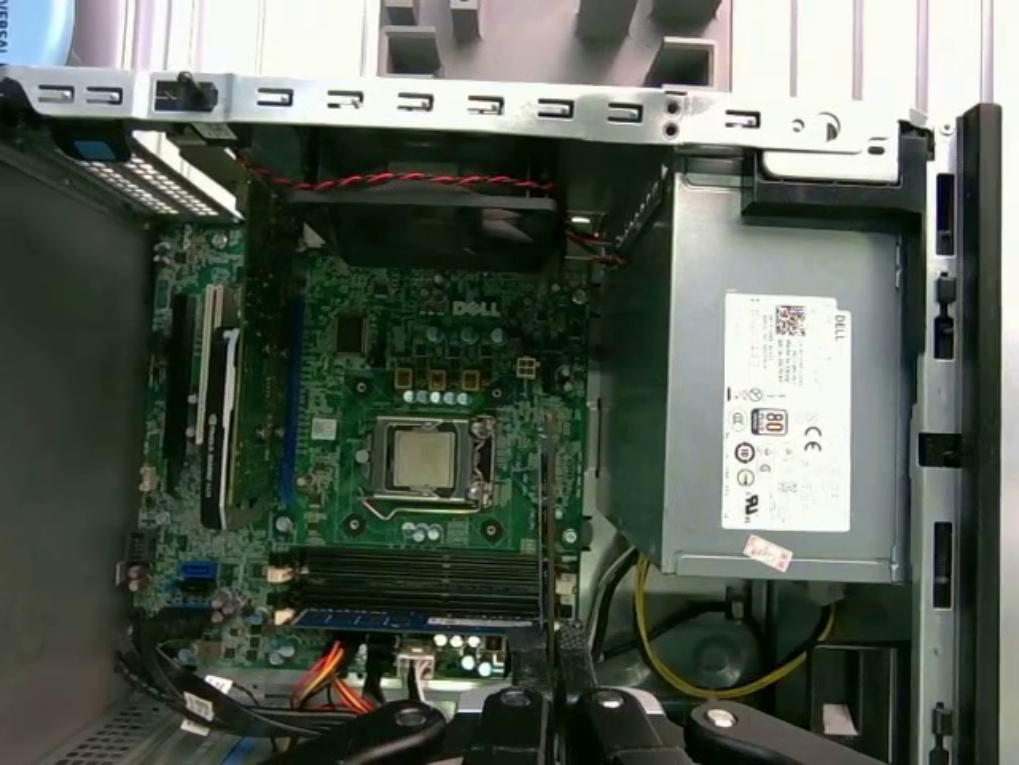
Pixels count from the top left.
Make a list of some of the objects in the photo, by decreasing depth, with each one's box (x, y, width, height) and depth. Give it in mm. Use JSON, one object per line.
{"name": "green expansion card", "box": [121, 204, 470, 472], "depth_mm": 347}
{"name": "computer processor", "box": [369, 416, 126, 91], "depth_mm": 341}
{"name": "yellow cable", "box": [634, 558, 200, 142], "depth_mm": 324}
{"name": "black cooling fan", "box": [293, 182, 267, 91], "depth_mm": 242}

